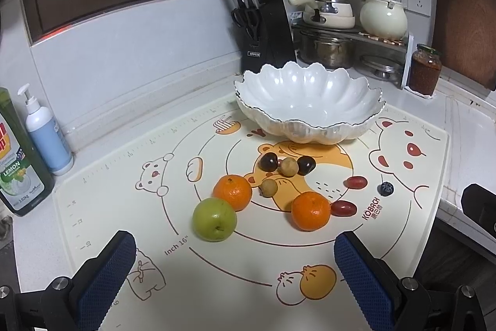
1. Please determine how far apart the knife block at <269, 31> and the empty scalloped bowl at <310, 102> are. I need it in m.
Around 0.224 m.
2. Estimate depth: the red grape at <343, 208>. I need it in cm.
Around 26.7 cm.
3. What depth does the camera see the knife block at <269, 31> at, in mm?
Around 545 mm.
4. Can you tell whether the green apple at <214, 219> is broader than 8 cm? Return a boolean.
False
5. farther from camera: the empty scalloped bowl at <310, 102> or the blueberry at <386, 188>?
The empty scalloped bowl.
